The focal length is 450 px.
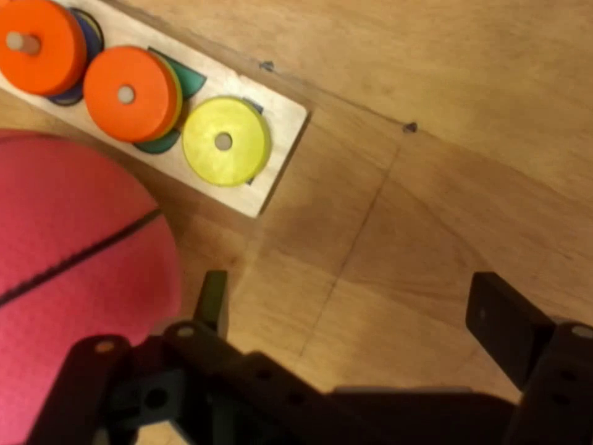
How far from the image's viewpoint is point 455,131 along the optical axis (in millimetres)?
203

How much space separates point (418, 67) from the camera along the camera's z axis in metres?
0.197

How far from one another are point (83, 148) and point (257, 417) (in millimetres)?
122

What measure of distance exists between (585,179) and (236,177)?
15.0cm

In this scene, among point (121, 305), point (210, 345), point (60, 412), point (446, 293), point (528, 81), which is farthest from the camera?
point (446, 293)

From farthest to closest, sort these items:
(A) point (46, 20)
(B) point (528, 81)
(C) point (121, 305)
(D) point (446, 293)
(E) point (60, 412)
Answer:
(D) point (446, 293)
(B) point (528, 81)
(A) point (46, 20)
(C) point (121, 305)
(E) point (60, 412)

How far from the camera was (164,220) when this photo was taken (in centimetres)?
17.1

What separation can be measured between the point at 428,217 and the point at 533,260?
0.051m

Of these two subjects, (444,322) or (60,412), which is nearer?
(60,412)

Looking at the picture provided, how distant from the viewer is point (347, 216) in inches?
8.41

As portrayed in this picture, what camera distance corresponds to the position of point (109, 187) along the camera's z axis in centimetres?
15.1

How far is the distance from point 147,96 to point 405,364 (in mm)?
173

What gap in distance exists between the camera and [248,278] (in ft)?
0.732

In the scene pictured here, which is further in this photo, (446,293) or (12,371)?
(446,293)

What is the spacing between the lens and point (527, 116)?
0.655ft

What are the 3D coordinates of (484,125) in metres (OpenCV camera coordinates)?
(0.080, -0.042, 0.201)

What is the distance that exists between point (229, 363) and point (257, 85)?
5.12 inches

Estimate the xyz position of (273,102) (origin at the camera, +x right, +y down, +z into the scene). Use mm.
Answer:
(-10, -51, 192)

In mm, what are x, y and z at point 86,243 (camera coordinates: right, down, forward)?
(-64, 6, 133)

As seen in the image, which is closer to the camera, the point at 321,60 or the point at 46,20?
the point at 46,20

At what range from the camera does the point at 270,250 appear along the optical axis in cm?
21.9

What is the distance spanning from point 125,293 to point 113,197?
0.033m

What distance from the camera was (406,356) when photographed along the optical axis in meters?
0.228
